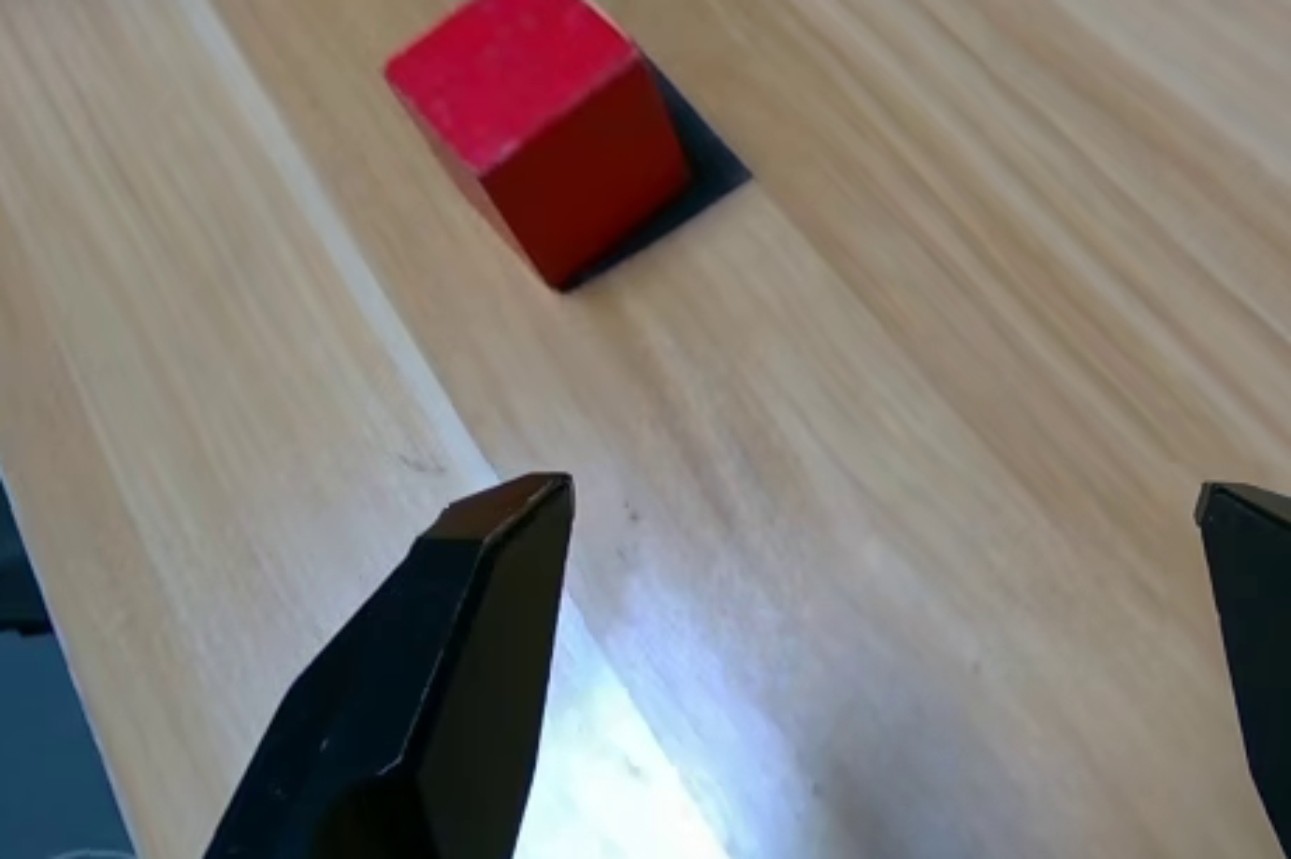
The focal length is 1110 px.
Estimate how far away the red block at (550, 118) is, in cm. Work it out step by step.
Real span ≈ 5.6 cm
Edges: (464, 4), (634, 231)
Apparent span = √((634 - 464)² + (231 - 4)²) = 284 px
Distance from the camera = focal length · real span / apparent span = 1110 · 5.6 / 284 = 21.9 cm
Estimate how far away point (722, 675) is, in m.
0.202
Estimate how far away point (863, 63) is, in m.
0.257
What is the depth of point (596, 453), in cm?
22.5
